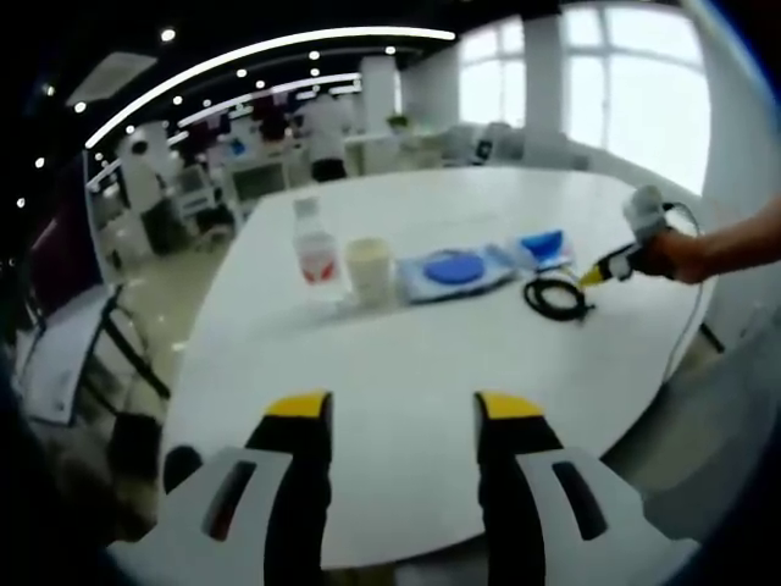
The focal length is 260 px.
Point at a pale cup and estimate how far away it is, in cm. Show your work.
Position in the image: (370, 271)
Opposite edges: (350, 274), (393, 271)
Apparent span = √((393 - 350)² + (274 - 271)²) = 43 px
Real span ≈ 6.2 cm
Depth = focal length × real span / apparent span = 260 × 6.2 / 43 = 37.5 cm
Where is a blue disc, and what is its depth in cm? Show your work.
Position in the image: (457, 269)
Opposite edges: (424, 269), (483, 269)
Apparent span = 483 - 424 = 59 px
Real span ≈ 10.3 cm
Depth = focal length × real span / apparent span = 260 × 10.3 / 59 = 45.4 cm
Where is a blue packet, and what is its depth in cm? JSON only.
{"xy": [544, 249], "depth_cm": 45.9}
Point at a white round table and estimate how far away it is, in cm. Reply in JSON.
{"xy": [403, 355], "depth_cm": 30.9}
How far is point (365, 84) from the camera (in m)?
4.24
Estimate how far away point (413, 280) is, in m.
0.41
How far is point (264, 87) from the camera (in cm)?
375.4
